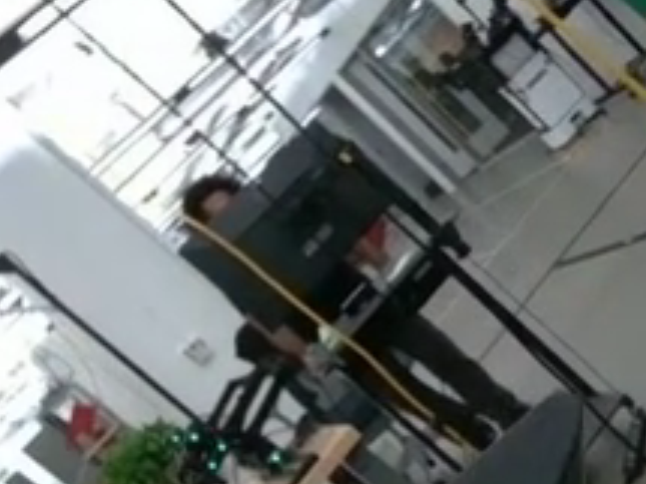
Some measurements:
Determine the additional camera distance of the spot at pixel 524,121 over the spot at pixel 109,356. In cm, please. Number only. 131
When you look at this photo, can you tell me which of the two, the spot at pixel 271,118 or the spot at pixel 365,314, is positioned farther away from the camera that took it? spot at pixel 271,118
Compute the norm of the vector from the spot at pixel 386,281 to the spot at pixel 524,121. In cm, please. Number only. 239
